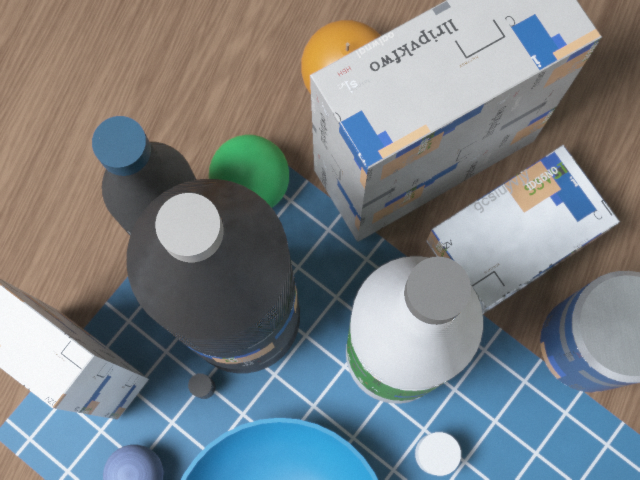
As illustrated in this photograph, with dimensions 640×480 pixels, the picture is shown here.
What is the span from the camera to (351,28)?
755mm

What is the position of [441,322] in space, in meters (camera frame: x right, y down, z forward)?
(0.057, 0.039, 0.475)

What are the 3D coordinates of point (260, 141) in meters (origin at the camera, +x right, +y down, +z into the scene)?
(-0.044, -0.073, 0.746)

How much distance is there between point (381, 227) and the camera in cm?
78.0

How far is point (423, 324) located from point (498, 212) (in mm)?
271

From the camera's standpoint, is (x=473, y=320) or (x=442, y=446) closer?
(x=473, y=320)

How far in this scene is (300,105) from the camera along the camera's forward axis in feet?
2.64

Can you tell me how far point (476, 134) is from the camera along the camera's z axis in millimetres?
657

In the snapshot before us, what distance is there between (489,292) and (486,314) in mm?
43

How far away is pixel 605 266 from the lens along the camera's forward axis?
77.6cm

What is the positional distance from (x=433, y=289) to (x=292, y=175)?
0.34m

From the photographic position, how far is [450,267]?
0.47 m

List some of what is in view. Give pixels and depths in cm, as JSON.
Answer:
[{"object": "box", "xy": [62, 358], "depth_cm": 58.1}]

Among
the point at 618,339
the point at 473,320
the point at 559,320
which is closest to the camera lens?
the point at 473,320

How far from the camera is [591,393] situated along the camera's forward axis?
756 mm

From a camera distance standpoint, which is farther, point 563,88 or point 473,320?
point 563,88

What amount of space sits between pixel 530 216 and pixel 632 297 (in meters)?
0.11

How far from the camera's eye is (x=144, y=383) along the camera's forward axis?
2.479 feet
